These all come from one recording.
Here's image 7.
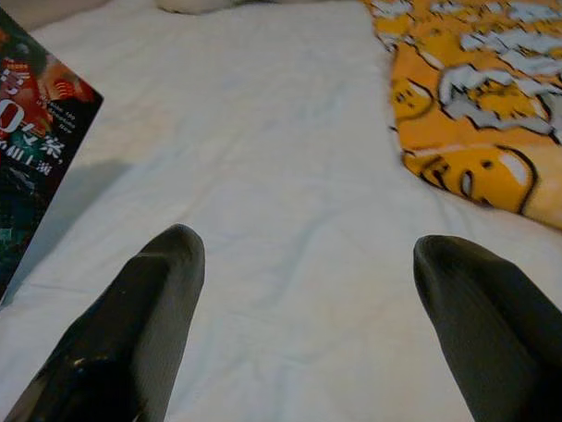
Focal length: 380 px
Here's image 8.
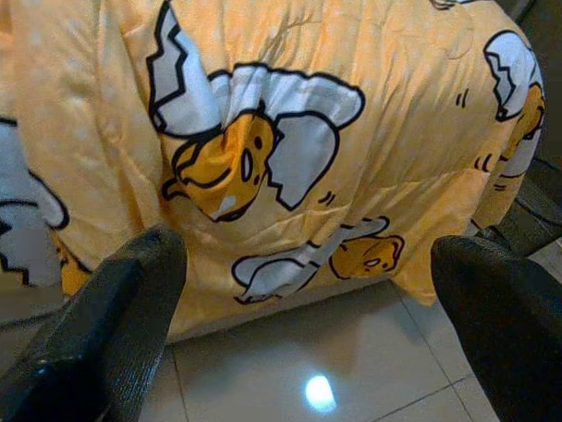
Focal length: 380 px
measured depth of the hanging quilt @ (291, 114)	36.3 centimeters
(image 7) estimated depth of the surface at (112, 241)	30.6 centimeters
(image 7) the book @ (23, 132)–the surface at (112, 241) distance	10.3 centimeters
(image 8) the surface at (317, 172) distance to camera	41.3 centimeters
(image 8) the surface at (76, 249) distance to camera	32.7 centimeters
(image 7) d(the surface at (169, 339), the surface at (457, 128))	43.0 centimeters
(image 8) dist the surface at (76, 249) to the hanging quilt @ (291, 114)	23.0 centimeters
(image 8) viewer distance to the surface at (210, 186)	32.3 centimeters
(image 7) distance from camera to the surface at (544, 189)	30.6 centimeters
